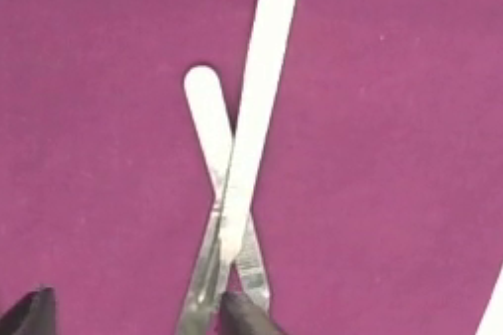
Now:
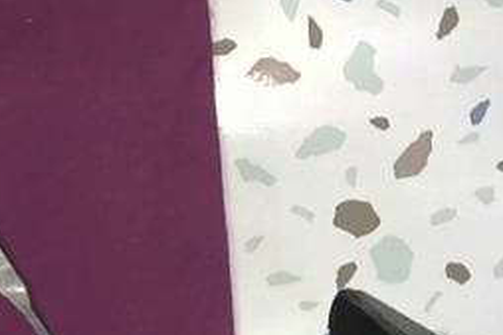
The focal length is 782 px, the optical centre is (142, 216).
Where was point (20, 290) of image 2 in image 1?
[264, 294]
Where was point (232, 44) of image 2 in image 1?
out of view
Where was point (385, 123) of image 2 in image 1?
out of view
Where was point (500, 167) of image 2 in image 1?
out of view
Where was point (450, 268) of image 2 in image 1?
out of view
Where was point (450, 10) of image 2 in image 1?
out of view
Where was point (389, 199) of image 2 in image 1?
out of view
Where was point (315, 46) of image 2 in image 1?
out of view
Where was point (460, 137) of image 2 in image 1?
out of view
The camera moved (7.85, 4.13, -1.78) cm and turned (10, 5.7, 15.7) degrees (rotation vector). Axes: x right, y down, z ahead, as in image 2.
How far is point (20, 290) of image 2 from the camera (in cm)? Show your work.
In image 1: (264, 294)
Lens distortion: small
With the camera's turn undone = (264, 294) rotated by (-10, -5.7, -15.7) degrees = (224, 406)
Shift in x = 224 - 20 = 204 px
Pixels from centre = 224 - 142 = 82 px
Depth = (focal length · move right - pixels from centre · move ahead) / shift = (782 · 7.85 - 82 · (-1.78)) / 204 = (6138.7 - (-145.96)) / 204 = 6284.66 / 204 = 30.8 cm
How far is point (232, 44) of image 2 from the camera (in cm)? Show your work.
In image 1: out of view, so can't triangulate
Estimated depth ≈ 29.0 cm
